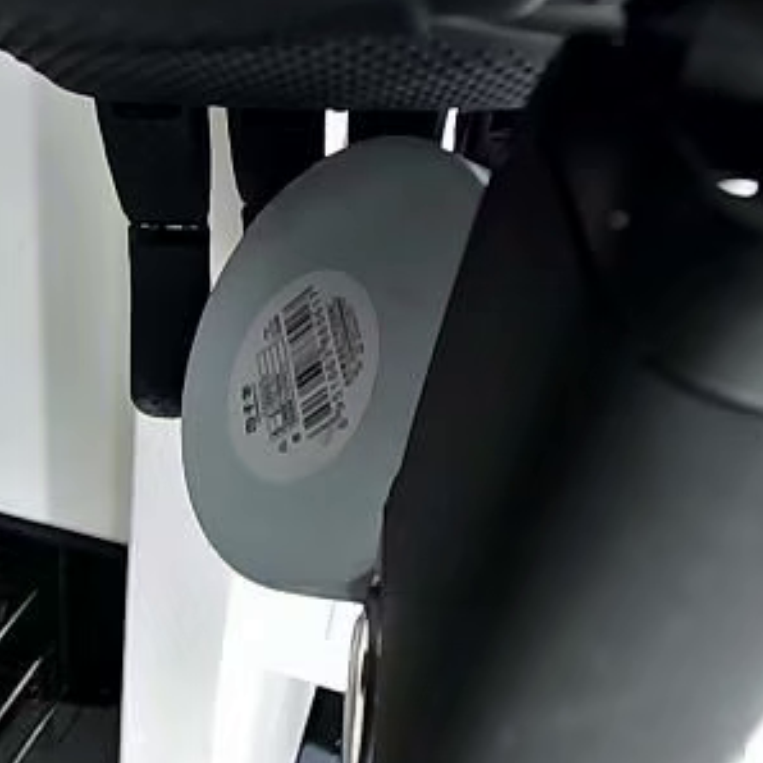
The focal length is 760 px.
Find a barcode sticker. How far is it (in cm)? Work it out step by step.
Pixel: (308, 362)
Edges: (269, 480), (339, 271)
Span in pixels = sqrt((339 - 269)^2 + (480 - 271)^2) = 220 px
Physical span ≈ 3.1 cm
Distance from the camera = focal length * physical span / span in pixels = 760 * 3.1 / 220 = 10.7 cm
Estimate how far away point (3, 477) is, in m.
0.310
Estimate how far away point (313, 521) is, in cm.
9.6
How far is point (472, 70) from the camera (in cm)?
8.4
